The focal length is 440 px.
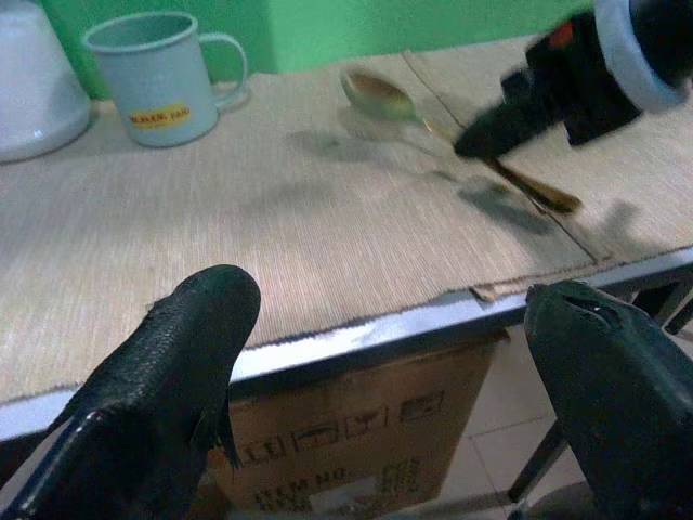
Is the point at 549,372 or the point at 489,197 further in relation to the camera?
the point at 489,197

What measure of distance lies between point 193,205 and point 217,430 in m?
0.248

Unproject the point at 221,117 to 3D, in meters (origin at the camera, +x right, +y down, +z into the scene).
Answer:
(-0.113, -0.126, 0.386)

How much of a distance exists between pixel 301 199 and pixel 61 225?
16.1 cm

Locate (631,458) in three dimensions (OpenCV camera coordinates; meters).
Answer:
(0.042, 0.029, 0.065)

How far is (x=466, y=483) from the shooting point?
80.3 cm

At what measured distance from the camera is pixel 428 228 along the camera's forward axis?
0.277 m

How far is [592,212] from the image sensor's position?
28.2 centimetres

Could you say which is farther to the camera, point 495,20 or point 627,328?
point 495,20

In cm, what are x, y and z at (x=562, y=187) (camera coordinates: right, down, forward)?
(14.5, -5.0, 30.0)

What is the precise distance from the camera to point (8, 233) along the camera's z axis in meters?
0.289

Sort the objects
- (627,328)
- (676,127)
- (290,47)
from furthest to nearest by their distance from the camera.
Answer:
(290,47) → (676,127) → (627,328)

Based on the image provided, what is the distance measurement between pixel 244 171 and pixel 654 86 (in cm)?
25.3

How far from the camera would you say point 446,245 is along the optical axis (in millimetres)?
266

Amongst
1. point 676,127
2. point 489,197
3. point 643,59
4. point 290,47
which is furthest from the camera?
point 290,47

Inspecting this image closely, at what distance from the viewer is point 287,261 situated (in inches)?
10.28

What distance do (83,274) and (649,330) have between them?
11.04 inches

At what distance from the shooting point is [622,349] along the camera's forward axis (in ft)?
0.224

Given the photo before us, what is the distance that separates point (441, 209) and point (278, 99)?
8.17 inches

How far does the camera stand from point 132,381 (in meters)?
0.060

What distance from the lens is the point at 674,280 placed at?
9.92 inches

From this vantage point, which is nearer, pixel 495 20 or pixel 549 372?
pixel 549 372

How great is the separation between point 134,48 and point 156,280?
0.542 feet
